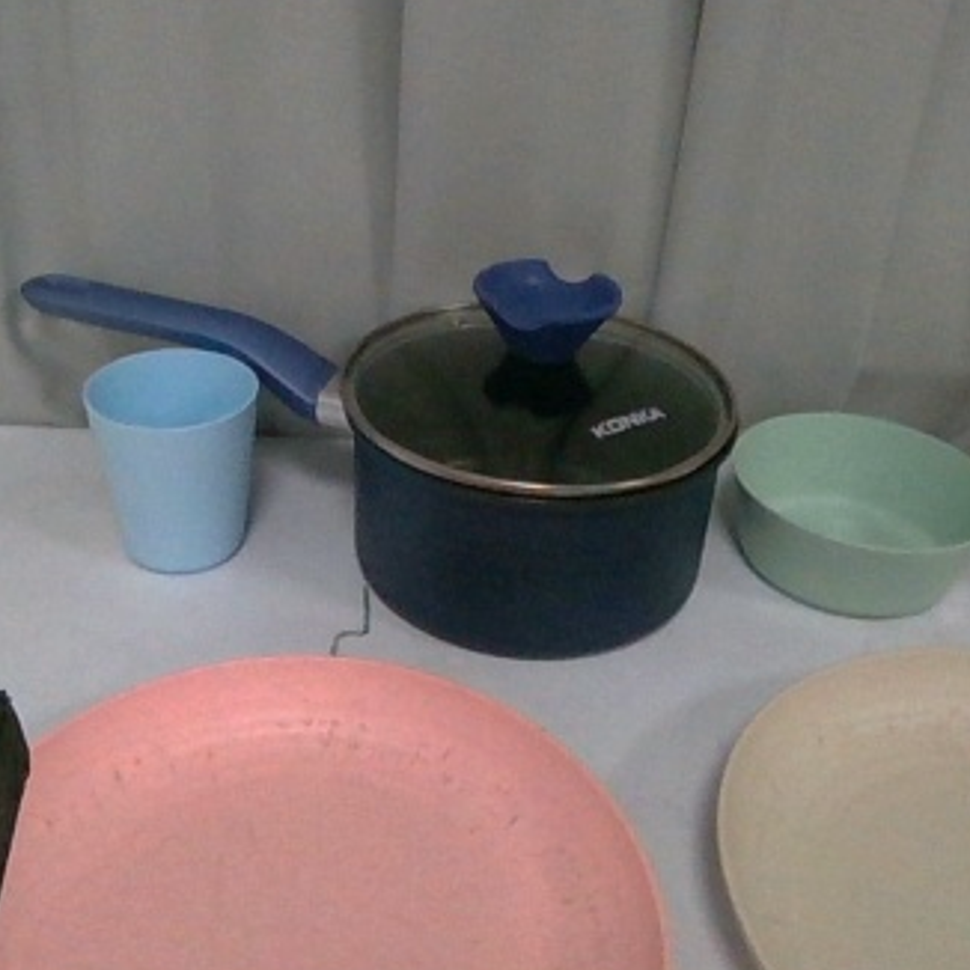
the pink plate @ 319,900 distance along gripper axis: 19.0cm
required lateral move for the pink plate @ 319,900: left
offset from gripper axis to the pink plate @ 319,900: left by 2.7cm and down by 25.6cm
